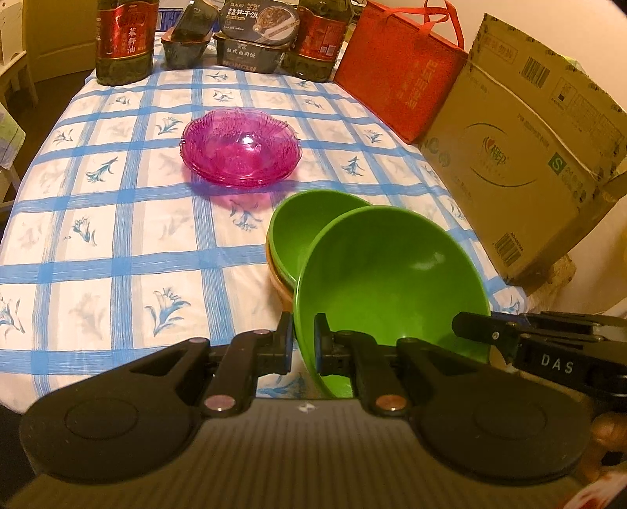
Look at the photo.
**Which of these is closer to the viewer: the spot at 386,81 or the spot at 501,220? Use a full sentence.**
Measured from the camera, the closer of the spot at 386,81 and the spot at 501,220 is the spot at 501,220.

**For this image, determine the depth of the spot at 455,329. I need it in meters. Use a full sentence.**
The spot at 455,329 lies at roughly 0.187 meters from the camera.

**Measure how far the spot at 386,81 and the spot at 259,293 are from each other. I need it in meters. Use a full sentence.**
The spot at 386,81 and the spot at 259,293 sit about 0.634 meters from each other.

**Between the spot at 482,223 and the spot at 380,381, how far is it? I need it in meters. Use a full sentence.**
Measured point to point, the spot at 380,381 and the spot at 482,223 are 0.580 meters apart.

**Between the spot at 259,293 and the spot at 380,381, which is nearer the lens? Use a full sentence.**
The spot at 380,381 and the spot at 259,293 differ in depth, and the closer of them is the spot at 380,381.

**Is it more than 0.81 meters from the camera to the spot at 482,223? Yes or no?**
no

